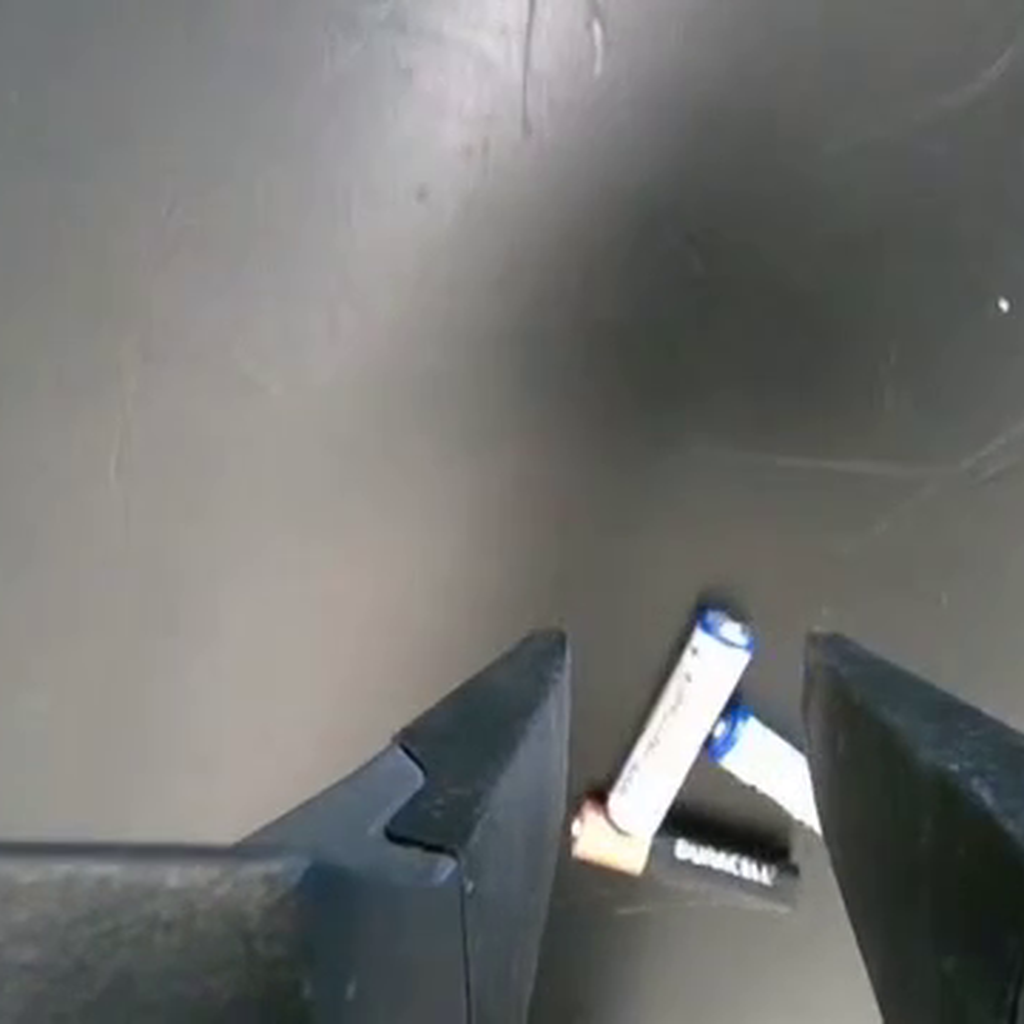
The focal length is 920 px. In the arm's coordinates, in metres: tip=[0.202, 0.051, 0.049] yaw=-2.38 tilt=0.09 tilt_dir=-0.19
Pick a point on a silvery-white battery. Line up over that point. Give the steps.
Silvery-white battery: at (686, 709)
Spot straight below the gripper: (679, 562)
Offset right in the picture ≈ 0.001 m
Offset up in the picture ≈ -0.025 m
Picture right, in the arm's axes = (cos(yaw), sin(yaw)) = (cos(-2.38), sin(-2.38)) = (-0.724, -0.690)
Picture up, in the arm's axes = (-sin(yaw), cos(yaw)) = (0.690, -0.724)
Move = offset right * picture right + offset up * picture up = 0.001 * (-0.724, -0.690) + (-0.025) * (0.690, -0.724) = (-0.018, 0.017) m
New position = tip + move = (0.202, 0.051) + (-0.018, 0.017) = (0.184, 0.068) m
Length of the move = sqrt((-0.018)^2 + 0.017^2) = 0.025 m
Already lined up (within 0.02 m)? 0.025 >= 0.02, so no
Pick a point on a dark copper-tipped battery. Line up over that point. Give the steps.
Dark copper-tipped battery: at (701, 851)
Spot straight below the gripper: (679, 562)
Offset right in the picture ≈ 0.005 m
Offset up in the picture ≈ -0.054 m
Picture right, in the arm's axes = (cos(yaw), sin(yaw)) = (cos(-2.38), sin(-2.38)) = (-0.724, -0.690)
Picture up, in the arm's axes = (-sin(yaw), cos(yaw)) = (0.690, -0.724)
Move = offset right * picture right + offset up * picture up = 0.005 * (-0.724, -0.690) + (-0.054) * (0.690, -0.724) = (-0.041, 0.036) m
New position = tip + move = (0.202, 0.051) + (-0.041, 0.036) = (0.161, 0.087) m
Length of the move = sqrt((-0.041)^2 + 0.036^2) = 0.055 m
Already lined up (within 0.02 m)? 0.055 >= 0.02, so no
